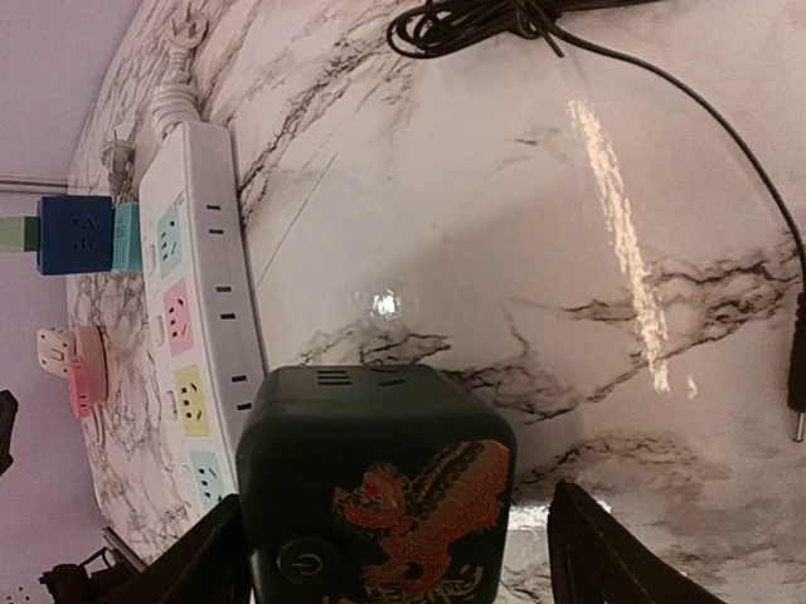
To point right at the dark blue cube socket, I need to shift 236 millimetres left and 23 millimetres up.
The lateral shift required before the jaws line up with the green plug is 272 millimetres left.
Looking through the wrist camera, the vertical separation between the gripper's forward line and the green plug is 31 millimetres up.
